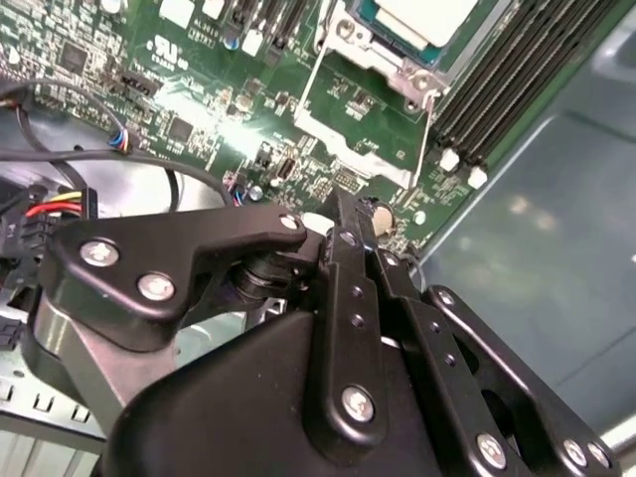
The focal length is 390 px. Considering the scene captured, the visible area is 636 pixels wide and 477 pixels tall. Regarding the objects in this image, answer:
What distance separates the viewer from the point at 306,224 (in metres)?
0.138

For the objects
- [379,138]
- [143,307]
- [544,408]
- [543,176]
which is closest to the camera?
[143,307]

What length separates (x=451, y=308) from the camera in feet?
0.377

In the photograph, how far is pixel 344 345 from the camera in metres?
0.075

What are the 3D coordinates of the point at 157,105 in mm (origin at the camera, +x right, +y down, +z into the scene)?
(-83, -68, 204)

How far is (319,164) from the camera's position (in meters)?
0.224

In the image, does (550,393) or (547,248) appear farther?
(547,248)

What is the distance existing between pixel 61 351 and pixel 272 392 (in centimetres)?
3.9

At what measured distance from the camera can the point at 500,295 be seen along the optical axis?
0.609 ft

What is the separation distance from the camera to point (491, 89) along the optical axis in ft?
0.664

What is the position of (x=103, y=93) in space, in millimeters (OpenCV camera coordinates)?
(-109, -73, 200)

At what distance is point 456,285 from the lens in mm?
217

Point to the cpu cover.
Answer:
(358, 159)

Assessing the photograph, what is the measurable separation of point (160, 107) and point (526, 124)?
0.648 ft

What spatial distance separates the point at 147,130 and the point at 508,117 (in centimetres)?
19.4

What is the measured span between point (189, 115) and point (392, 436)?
0.189 m

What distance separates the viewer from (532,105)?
8.24 inches

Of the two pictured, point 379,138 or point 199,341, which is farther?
point 379,138
